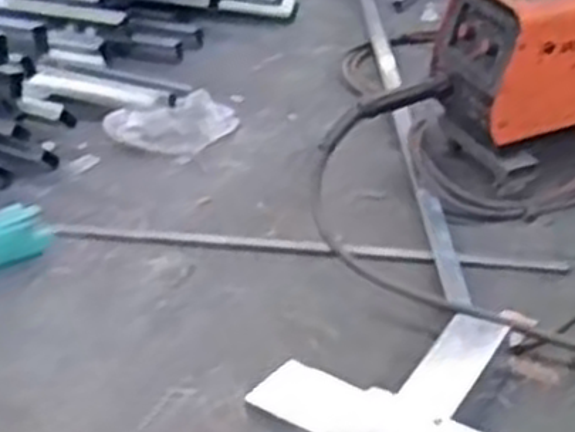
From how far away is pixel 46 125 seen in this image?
1876mm

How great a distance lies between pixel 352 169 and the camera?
184.7 centimetres

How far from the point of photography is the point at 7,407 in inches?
54.53

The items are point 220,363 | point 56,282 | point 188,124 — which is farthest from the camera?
point 188,124

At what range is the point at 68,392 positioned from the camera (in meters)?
1.397

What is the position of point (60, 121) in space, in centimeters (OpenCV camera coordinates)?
(-37.4, -15.8, 187.3)

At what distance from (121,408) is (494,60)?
0.727 m

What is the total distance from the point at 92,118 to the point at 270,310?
0.610 m

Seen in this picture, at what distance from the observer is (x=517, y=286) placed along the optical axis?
4.916 ft

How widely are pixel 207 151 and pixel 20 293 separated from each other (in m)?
0.426

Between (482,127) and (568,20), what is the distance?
0.695ft

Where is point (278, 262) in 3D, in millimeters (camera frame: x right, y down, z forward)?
(-9, 69, 1580)

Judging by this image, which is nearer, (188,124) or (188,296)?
(188,296)

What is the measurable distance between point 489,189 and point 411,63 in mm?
524

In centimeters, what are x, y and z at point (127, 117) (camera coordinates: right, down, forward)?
(-27.3, -17.2, 192.4)

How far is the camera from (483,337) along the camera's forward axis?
4.306ft

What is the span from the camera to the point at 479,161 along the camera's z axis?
1682 mm

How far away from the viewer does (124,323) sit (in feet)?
4.982

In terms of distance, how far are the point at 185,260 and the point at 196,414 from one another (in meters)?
0.342

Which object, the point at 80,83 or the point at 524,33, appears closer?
the point at 524,33

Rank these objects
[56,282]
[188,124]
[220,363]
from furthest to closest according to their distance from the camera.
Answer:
[188,124] > [56,282] > [220,363]

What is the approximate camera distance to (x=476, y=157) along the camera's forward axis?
1688 millimetres
